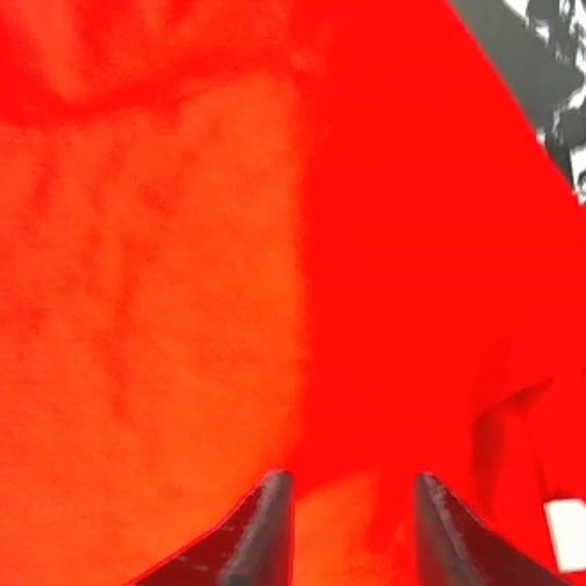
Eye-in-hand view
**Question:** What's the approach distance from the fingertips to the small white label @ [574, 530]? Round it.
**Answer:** Roughly 0.05 meters.

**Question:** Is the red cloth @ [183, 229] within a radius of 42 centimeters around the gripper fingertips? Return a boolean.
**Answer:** True

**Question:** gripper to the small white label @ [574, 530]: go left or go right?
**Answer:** Hmm, right.

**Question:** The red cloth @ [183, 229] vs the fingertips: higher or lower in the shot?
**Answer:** In the shot, the red cloth @ [183, 229] appears higher than the fingertips.

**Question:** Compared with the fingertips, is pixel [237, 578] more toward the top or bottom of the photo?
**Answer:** Pixel [237, 578] is closer to the bottom edge than the fingertips.

